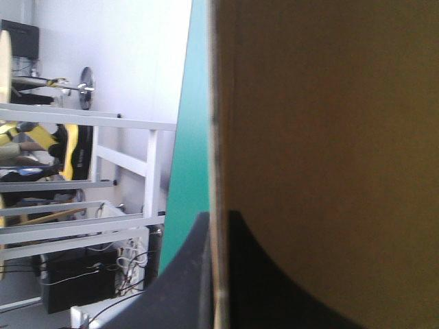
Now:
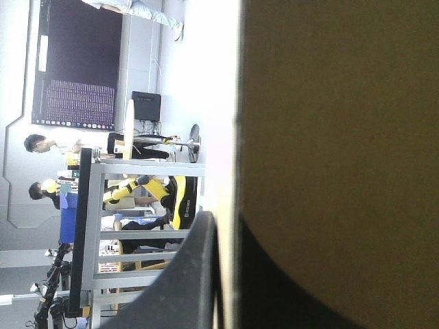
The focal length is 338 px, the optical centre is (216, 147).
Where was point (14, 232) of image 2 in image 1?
out of view
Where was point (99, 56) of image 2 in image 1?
out of view
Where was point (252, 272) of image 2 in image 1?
on the gripper
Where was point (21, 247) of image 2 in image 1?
out of view
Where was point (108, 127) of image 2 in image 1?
out of view
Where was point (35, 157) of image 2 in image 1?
out of view
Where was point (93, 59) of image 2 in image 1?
out of view
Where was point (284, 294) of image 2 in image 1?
on the gripper
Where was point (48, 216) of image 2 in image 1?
out of view
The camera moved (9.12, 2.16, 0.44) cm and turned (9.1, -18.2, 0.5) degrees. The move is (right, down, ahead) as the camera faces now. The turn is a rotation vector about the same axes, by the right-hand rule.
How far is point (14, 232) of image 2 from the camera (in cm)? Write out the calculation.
In image 1: out of view, so can't triangulate
Estimated depth ≈ 508.3 cm
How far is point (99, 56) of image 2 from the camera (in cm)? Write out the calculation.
In image 1: out of view, so can't triangulate
Estimated depth ≈ 550.3 cm
